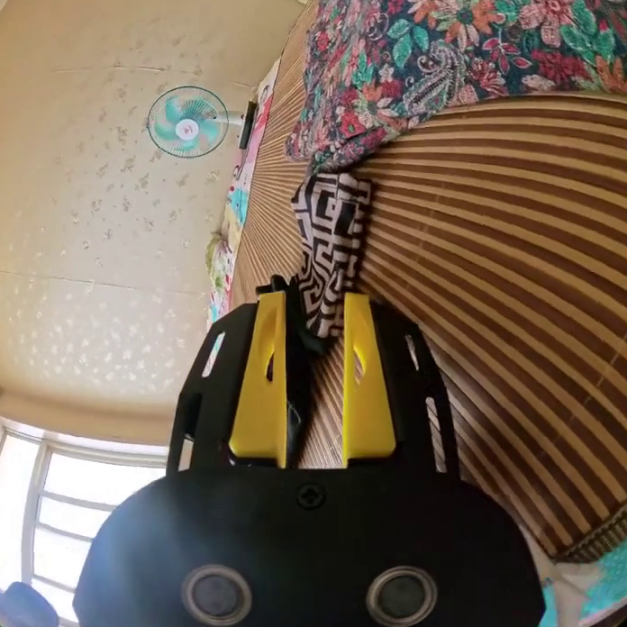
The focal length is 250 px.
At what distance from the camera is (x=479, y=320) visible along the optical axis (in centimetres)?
10.1

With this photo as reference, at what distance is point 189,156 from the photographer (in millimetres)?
1069

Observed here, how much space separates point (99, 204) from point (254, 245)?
1.350 metres

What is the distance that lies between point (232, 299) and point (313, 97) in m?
0.757

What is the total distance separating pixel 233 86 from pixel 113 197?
959 millimetres

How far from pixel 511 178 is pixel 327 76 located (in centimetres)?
20.2

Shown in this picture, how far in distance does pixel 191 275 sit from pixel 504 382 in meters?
1.786

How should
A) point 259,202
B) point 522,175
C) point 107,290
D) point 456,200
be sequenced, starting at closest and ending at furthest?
point 522,175, point 456,200, point 259,202, point 107,290

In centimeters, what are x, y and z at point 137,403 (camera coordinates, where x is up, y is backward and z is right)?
(-90.1, -206.2, -172.8)

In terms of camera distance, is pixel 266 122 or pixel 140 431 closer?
pixel 266 122

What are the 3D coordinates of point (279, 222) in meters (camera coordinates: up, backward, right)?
(0.154, -0.414, -0.058)

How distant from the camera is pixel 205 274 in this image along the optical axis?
64.28 inches

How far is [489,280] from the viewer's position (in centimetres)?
9.7

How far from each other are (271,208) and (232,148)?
113.7cm

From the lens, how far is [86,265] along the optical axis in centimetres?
126.6

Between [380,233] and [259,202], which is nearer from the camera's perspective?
[380,233]

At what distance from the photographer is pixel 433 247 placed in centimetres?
12.7

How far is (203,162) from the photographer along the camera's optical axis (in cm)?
124.0

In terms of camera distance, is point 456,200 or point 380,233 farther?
point 380,233

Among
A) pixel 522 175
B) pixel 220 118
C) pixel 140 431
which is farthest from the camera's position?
pixel 140 431

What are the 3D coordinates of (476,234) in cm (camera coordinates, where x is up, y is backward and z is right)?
(3.7, -10.2, 7.8)

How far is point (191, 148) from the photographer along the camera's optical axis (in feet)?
3.378

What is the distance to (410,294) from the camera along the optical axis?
0.470 ft
